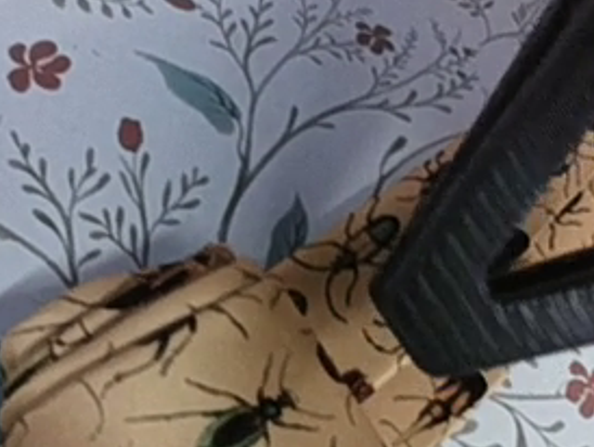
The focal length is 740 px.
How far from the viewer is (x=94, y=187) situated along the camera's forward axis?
16.1 cm

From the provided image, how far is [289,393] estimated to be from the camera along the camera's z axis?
12.3 centimetres

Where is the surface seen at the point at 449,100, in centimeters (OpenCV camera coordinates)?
(4.8, -3.8, 22.5)

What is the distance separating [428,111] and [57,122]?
110mm

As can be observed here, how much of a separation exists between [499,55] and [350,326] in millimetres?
141

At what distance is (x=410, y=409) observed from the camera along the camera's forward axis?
0.15 m

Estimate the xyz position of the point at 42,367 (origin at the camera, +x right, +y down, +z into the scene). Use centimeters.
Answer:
(-4.1, 2.3, 11.2)

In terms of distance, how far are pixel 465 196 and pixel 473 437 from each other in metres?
0.09

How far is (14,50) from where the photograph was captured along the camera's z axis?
16.9 centimetres

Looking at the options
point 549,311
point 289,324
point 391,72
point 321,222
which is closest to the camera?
point 549,311

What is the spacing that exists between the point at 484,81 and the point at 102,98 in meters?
0.13

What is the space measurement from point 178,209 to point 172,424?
0.225ft

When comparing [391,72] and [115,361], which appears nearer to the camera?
[115,361]

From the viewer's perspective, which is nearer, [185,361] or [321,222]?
[185,361]

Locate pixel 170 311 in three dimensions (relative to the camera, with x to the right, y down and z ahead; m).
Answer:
(-0.020, 0.014, 0.117)

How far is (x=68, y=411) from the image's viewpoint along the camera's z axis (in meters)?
0.10

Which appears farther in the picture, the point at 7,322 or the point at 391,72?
the point at 391,72

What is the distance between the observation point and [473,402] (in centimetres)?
16.4

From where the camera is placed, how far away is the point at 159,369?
11.0 cm

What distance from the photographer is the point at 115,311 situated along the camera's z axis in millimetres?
118

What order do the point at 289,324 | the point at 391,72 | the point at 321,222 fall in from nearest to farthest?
the point at 289,324
the point at 321,222
the point at 391,72

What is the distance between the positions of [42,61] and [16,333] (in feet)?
0.26

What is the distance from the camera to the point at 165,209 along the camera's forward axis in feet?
0.54
